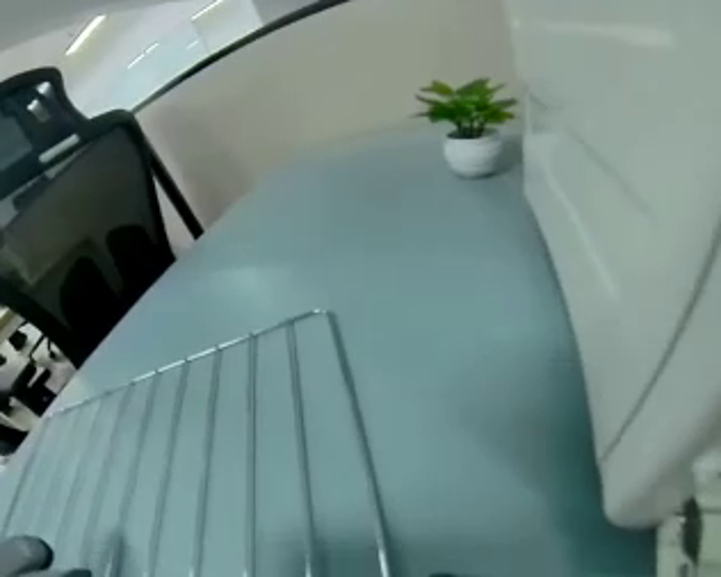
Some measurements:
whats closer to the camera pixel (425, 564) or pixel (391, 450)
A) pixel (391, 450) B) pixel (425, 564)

B

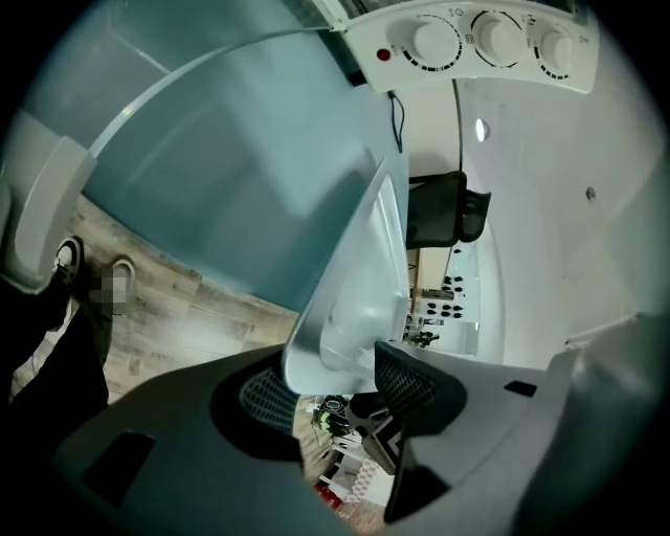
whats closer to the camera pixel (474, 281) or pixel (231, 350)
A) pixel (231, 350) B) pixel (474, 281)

A

